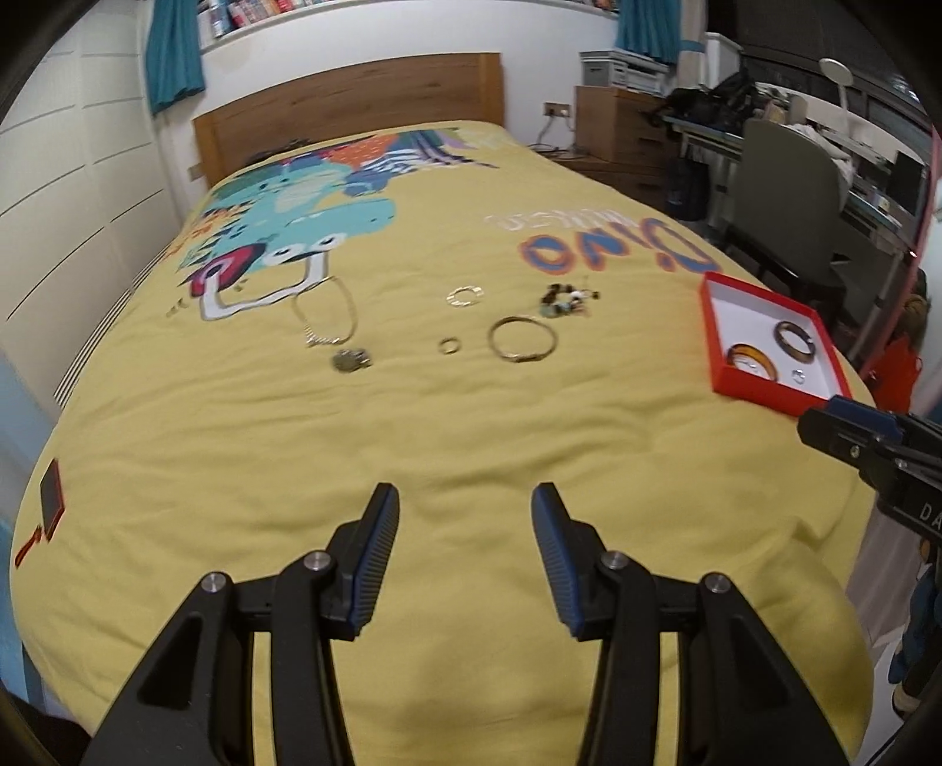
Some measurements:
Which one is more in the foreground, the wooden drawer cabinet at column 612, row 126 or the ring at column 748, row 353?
the ring
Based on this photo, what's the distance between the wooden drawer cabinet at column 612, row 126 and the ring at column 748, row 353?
Best guess: 162.9 centimetres.
